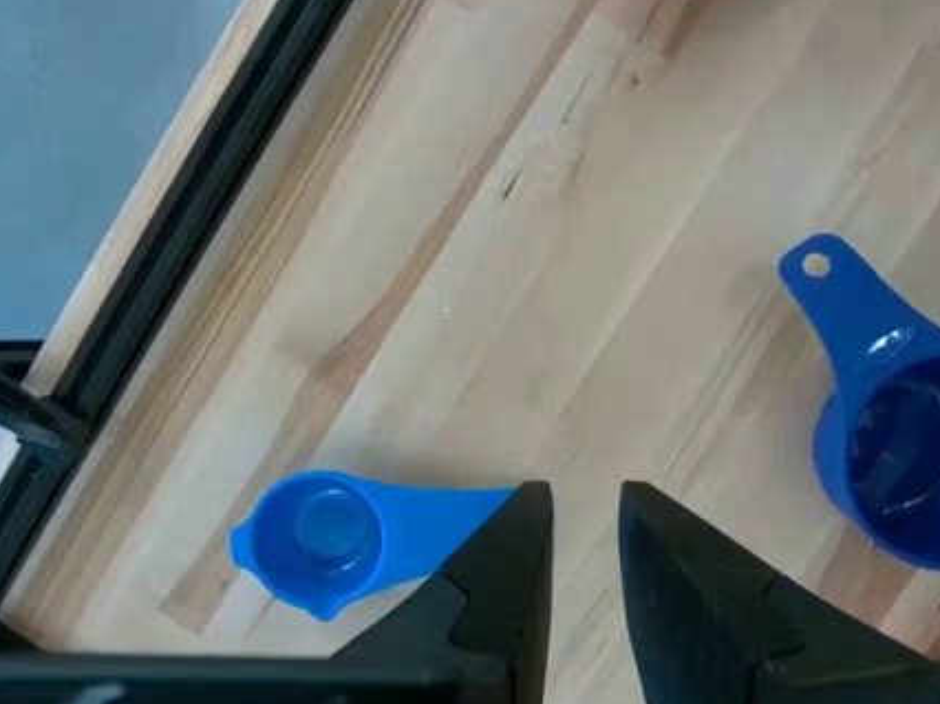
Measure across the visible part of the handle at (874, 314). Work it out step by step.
Real size: about 5.8 cm
Edge pixels: (832, 234), (901, 365)
Size in pixels = sqrt((901 - 832)^2 + (365 - 234)^2) = 148 px
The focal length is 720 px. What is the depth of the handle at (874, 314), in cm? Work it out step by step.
Distance from the camera = focal length * real size / size in pixels = 720 * 5.8 / 148 = 28.2 cm
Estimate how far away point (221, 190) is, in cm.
33.0
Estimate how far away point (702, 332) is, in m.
0.33
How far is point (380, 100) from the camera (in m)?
0.33
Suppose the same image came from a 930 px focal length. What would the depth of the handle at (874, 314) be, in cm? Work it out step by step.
Distance from the camera = focal length * real size / size in pixels = 930 * 5.8 / 148 = 36.4 cm
